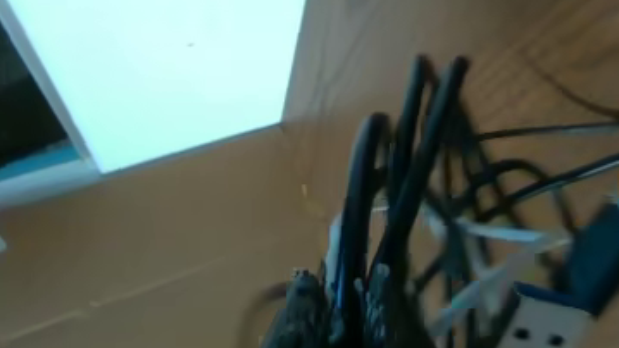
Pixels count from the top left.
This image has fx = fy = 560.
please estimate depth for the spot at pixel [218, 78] 88.7 cm.
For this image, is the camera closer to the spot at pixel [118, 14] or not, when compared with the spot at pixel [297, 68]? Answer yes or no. Yes.
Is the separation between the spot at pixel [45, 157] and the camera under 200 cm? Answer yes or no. Yes.
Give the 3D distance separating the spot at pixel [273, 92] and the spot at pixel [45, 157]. 43.3 cm.
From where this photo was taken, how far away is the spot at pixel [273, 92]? 99.4 cm.
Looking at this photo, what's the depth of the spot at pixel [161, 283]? 99.9 cm.
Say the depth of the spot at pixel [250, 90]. 96.0 cm.
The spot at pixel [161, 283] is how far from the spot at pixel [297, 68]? 44.0 cm.
